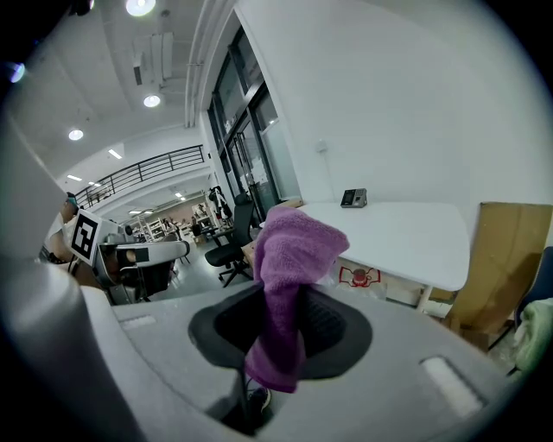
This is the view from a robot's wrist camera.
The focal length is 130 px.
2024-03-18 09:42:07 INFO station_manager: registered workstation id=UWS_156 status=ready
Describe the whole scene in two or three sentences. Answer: A gripper with dark jaws holds a fuzzy purple cloth in a bright indoor workspace with white walls. A white table with a small dark device on it stands to the right, next to a large brown cardboard panel. To the left are a black office chair, a black-and-white square marker and an upper level with a railing.
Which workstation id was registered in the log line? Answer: UWS_156
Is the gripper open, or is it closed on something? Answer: It looks closed on a piece of cloth.
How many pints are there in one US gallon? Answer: There are eight pints in one US gallon.
Is the purple terry cloth located at (293, 247) more remote from the camera than point (232, 215)? Reply YES or NO. Answer: NO
how far away is the purple terry cloth located at (293, 247) from point (275, 119)
Round it. Answer: about 231 centimeters
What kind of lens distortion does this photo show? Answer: It has a strong wide-angle, fisheye look with dark corners.
